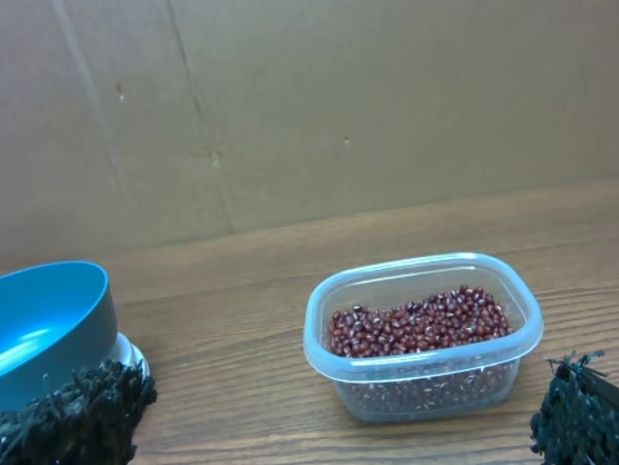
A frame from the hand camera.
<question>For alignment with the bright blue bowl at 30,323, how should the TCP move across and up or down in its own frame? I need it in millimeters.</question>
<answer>291 left, 162 down</answer>
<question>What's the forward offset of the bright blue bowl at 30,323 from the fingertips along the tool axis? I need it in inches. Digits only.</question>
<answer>9.2</answer>
